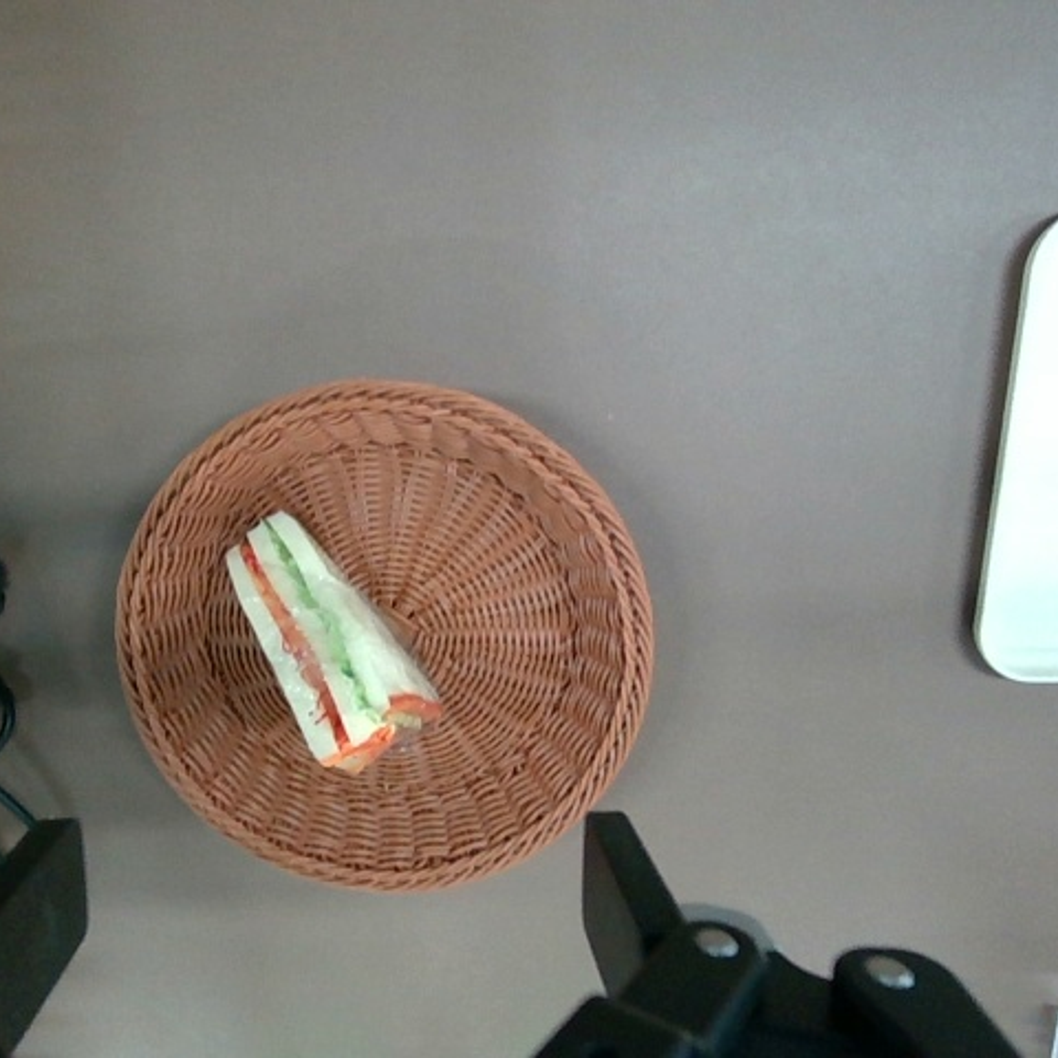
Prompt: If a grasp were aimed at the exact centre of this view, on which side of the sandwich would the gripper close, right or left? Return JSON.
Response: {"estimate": "right"}

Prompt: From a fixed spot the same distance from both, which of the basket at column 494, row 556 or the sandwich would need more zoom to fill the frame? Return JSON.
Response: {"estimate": "the sandwich"}

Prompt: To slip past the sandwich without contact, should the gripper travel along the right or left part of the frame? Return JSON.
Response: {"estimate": "right"}

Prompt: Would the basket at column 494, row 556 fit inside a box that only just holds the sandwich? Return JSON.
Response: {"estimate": "no"}

